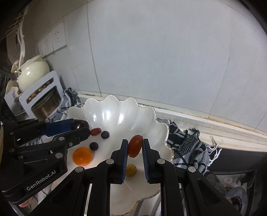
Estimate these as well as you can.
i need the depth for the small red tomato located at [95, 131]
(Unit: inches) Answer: roughly 10.1 in
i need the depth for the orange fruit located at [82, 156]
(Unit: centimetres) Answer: roughly 18.2 cm
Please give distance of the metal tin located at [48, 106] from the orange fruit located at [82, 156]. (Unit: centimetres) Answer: roughly 28.6 cm
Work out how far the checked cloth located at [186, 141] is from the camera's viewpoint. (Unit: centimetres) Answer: roughly 21.2 cm
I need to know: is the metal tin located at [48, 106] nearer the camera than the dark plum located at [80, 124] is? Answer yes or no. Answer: no
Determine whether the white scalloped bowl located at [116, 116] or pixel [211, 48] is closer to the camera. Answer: pixel [211, 48]
